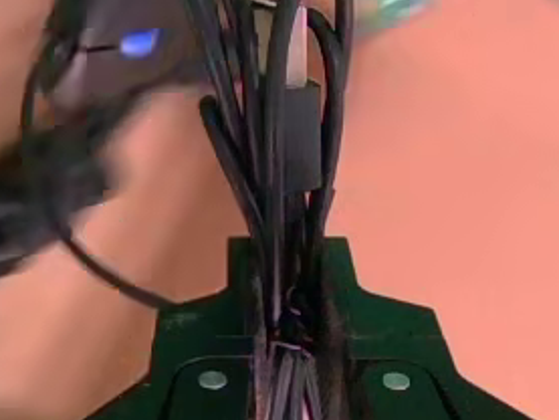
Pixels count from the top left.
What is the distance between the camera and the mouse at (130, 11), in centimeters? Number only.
31.2
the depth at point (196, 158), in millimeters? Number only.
348
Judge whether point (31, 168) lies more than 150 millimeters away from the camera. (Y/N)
Y
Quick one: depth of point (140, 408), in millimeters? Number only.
107
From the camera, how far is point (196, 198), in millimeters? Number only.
350
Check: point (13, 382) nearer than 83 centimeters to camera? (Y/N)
Y
